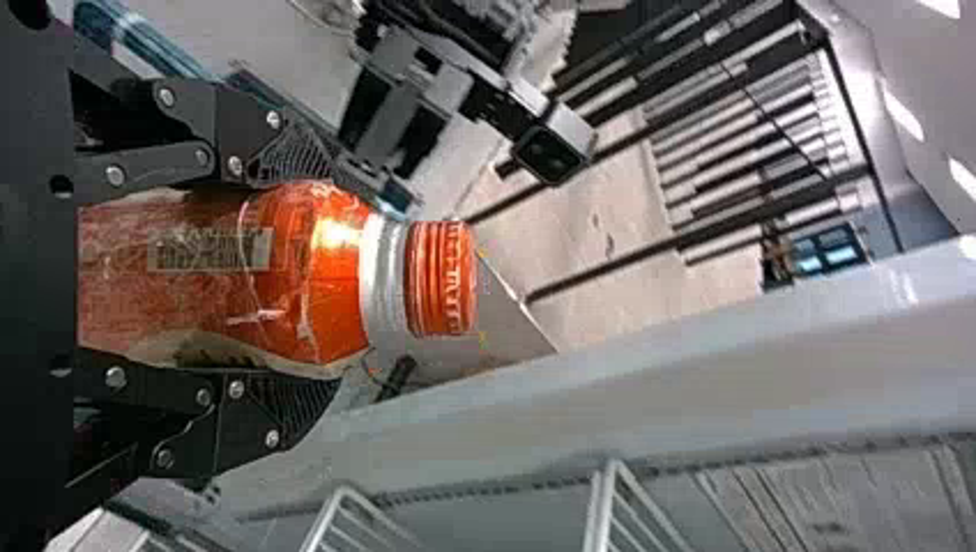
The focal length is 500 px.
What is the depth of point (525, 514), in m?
0.438
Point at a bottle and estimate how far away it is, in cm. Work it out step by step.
Pixel: (272, 279)
Endpoints: (277, 187), (277, 369)
Size in pixels = 369 - 187 = 182 px
Real size ~ 4.8 cm
Depth = focal length * real size / size in pixels = 500 * 4.8 / 182 = 13.2 cm
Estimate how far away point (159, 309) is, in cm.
12.8
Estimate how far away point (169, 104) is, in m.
0.108
